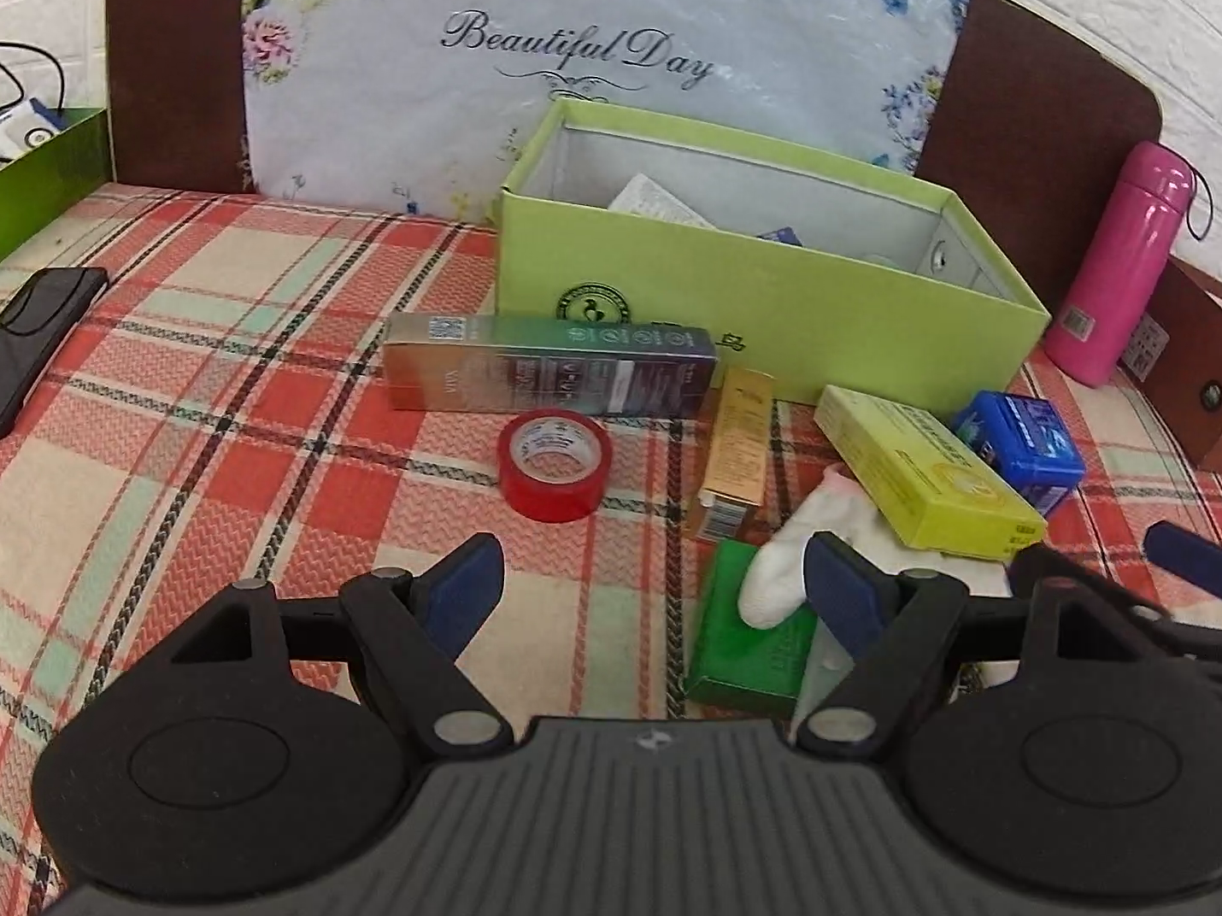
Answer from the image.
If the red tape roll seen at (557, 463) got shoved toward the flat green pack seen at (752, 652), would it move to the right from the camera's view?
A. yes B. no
A
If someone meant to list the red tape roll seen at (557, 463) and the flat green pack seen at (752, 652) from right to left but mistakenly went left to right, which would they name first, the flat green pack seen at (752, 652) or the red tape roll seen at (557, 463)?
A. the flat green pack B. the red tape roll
B
